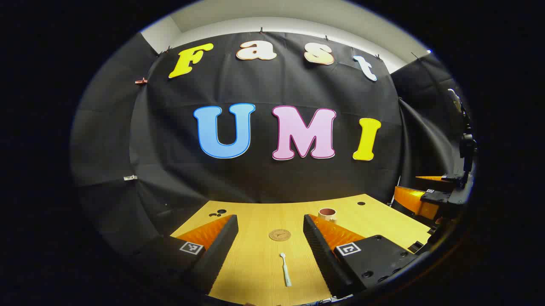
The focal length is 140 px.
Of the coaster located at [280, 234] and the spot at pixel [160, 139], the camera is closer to the coaster located at [280, 234].
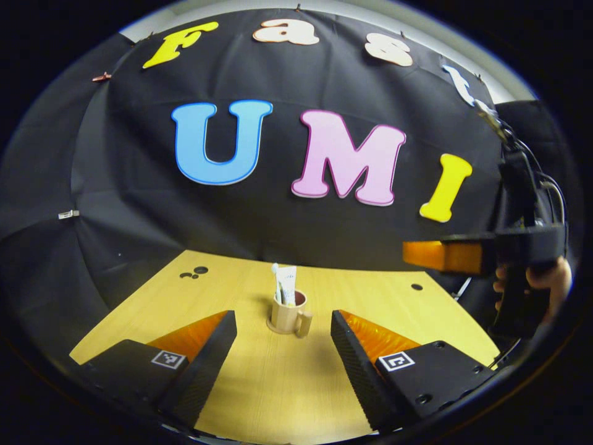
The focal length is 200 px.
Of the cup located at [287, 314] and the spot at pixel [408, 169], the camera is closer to the cup located at [287, 314].
